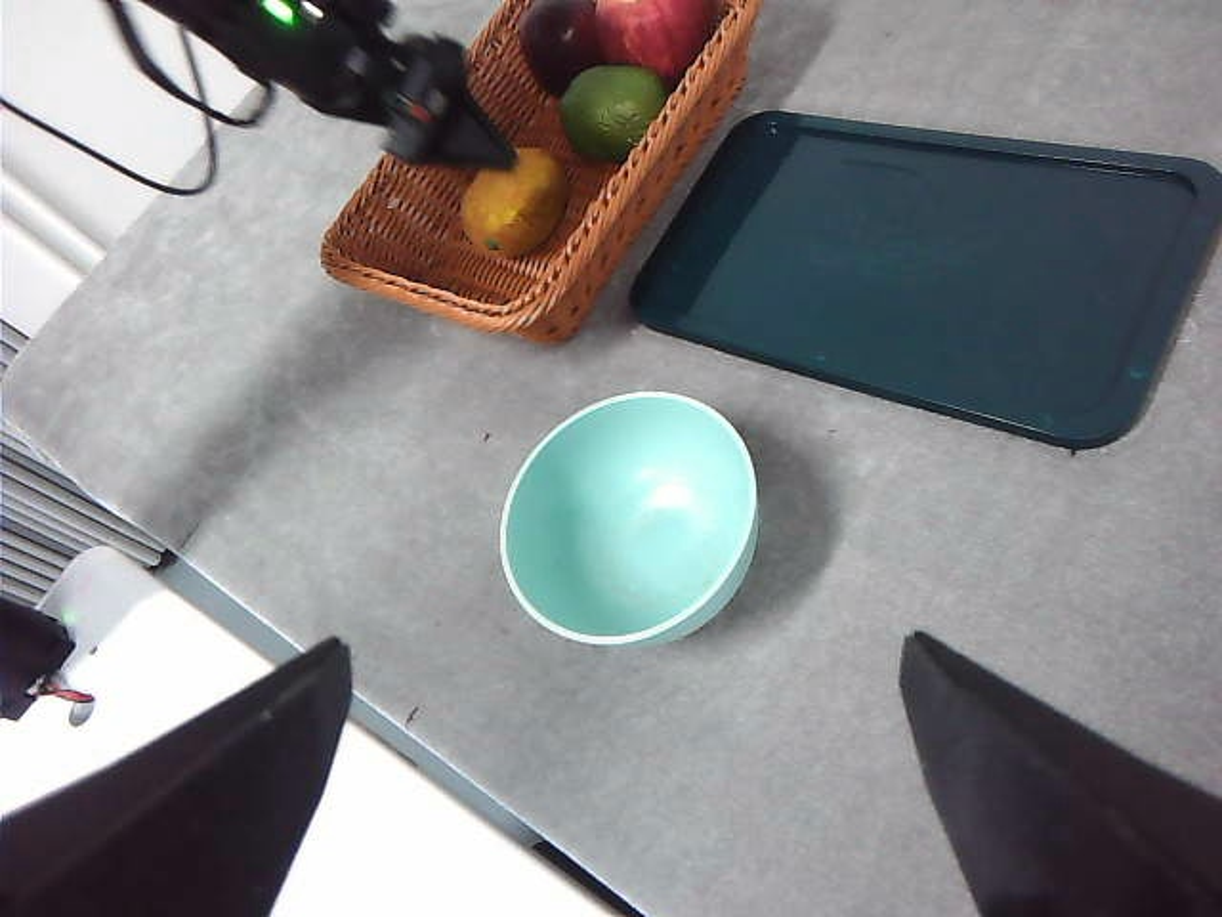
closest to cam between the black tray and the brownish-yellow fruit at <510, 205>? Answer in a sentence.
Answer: Measured from the camera, the closer of the black tray and the brownish-yellow fruit at <510, 205> is the black tray.
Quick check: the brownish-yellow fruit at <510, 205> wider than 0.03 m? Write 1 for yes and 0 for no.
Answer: 1
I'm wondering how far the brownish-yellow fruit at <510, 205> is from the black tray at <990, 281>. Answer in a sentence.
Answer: The distance of the black tray at <990, 281> from the brownish-yellow fruit at <510, 205> is about 0.272 m.
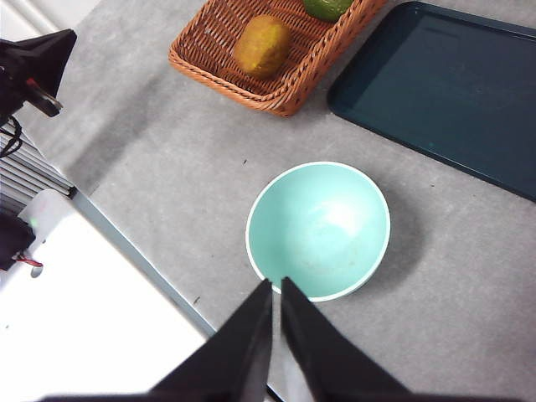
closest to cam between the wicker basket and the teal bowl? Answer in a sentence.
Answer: Measured from the camera, the closer of the wicker basket and the teal bowl is the teal bowl.
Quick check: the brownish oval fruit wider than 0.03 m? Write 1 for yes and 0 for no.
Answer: 1
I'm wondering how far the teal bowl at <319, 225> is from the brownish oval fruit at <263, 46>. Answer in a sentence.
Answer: The distance of the brownish oval fruit at <263, 46> from the teal bowl at <319, 225> is about 0.217 m.
